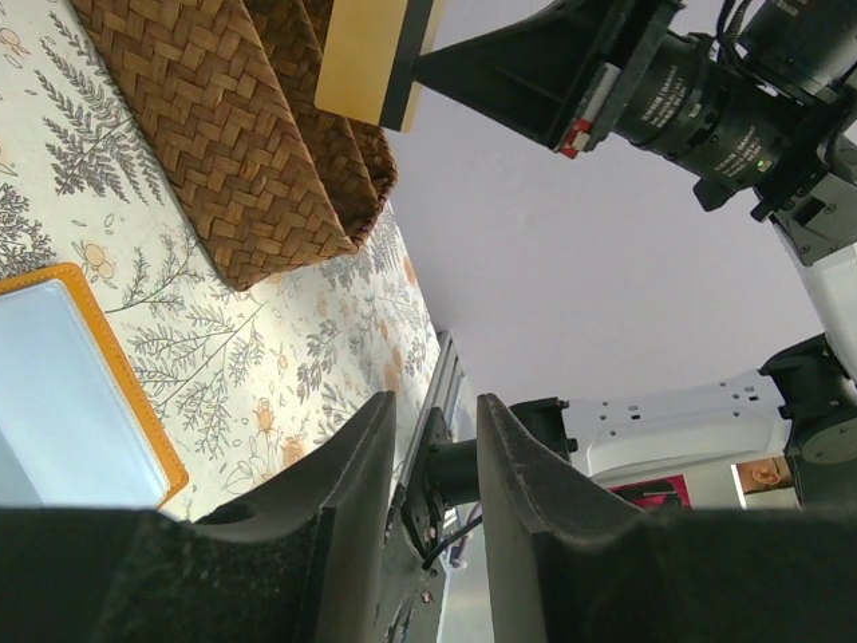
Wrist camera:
which way to nudge the arm for the flower-printed cloth @ (22, 186), left or right
left
how far till the fingertips are even with the flower-printed cloth @ (22, 186)
9.9cm
